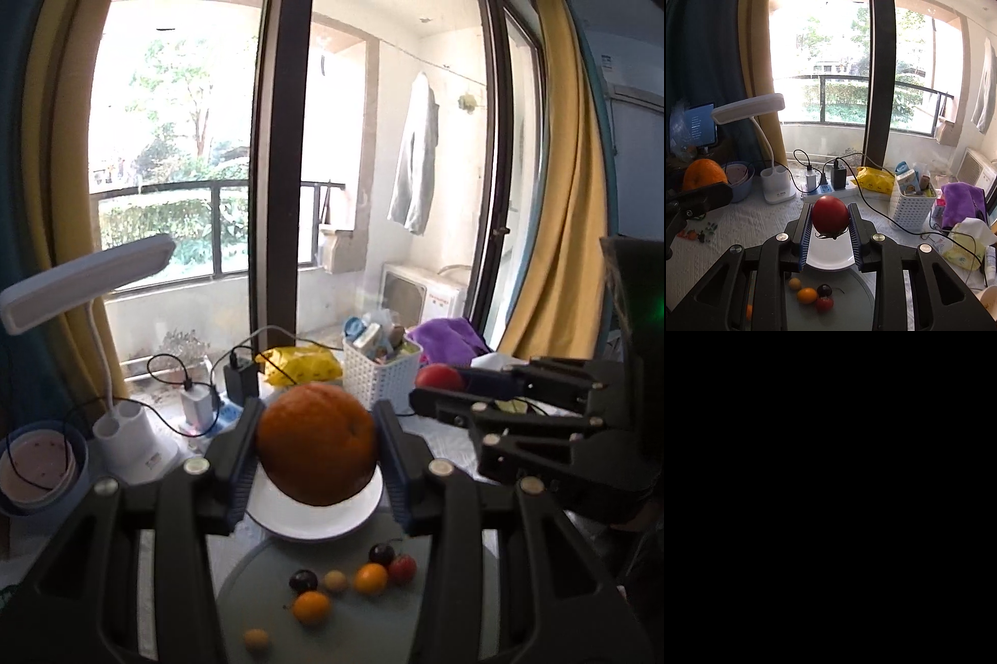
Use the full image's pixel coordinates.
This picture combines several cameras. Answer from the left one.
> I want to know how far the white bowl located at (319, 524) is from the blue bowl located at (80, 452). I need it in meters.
The distance from the white bowl located at (319, 524) to the blue bowl located at (80, 452) is 0.299m.
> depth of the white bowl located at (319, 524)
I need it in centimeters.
Relative to the camera, the white bowl located at (319, 524) sits at a depth of 31.0cm.
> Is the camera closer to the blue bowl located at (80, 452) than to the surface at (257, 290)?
Yes
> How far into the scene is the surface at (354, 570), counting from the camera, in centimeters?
The z-distance from the camera to the surface at (354, 570) is 26.2cm.
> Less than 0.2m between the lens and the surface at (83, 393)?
No
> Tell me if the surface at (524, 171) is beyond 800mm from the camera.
Yes
